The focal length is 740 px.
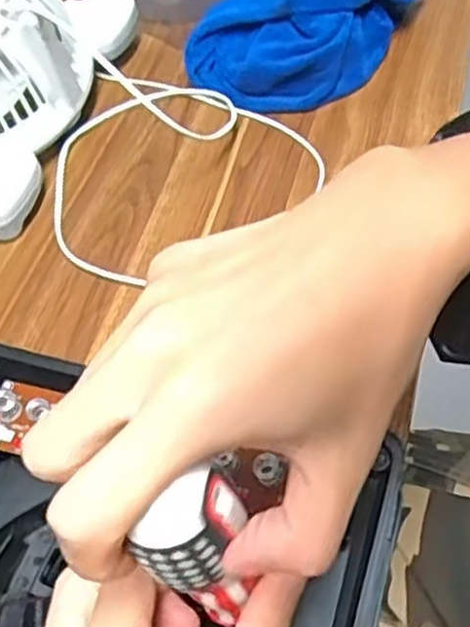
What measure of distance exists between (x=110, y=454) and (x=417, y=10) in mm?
605

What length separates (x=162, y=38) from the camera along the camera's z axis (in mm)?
711

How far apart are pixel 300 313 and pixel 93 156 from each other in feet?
1.532

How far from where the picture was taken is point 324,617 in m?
0.392

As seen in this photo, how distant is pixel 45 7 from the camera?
0.601 metres

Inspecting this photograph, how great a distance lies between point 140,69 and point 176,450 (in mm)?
566

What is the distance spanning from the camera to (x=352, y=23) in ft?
2.032

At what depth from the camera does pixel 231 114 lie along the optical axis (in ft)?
2.056

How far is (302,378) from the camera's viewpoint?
21.2 centimetres

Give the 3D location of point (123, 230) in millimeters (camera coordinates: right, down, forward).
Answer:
(-85, -66, 584)

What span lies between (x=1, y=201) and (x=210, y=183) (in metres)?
0.159

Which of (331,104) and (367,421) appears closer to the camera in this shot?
(367,421)

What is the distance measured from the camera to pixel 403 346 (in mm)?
222

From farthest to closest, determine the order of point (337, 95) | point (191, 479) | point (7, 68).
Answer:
point (337, 95)
point (7, 68)
point (191, 479)

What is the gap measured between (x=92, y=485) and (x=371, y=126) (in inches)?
18.54

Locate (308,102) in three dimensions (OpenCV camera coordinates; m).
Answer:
(0.064, -0.183, 0.626)

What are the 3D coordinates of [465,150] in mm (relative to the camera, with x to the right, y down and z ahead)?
(84, -59, 257)

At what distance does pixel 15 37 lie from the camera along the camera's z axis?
566mm

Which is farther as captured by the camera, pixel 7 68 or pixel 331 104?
pixel 331 104

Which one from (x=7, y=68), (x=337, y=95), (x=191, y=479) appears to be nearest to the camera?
(x=191, y=479)

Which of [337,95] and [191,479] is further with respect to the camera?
[337,95]

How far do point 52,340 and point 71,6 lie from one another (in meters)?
0.309

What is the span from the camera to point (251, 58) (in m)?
0.611
